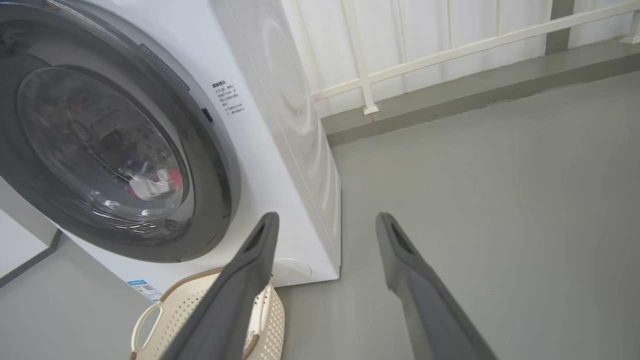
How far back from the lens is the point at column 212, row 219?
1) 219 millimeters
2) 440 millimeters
2
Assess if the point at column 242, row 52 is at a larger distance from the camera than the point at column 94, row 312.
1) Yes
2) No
2
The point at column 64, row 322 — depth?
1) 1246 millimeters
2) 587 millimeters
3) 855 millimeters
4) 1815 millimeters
3
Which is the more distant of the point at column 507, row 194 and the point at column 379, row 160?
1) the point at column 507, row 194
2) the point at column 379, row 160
2
